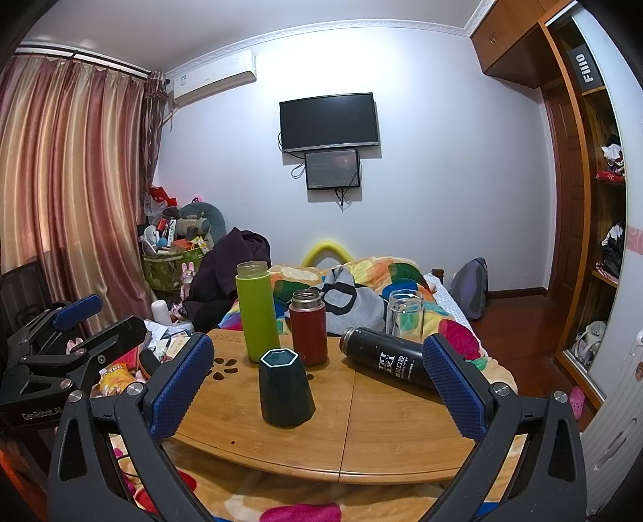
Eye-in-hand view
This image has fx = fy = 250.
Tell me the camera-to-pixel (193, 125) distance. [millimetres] 1873
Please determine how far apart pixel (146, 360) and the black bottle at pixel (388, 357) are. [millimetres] 773
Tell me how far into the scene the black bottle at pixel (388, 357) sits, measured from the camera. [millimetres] 342
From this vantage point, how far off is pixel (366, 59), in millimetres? 1477
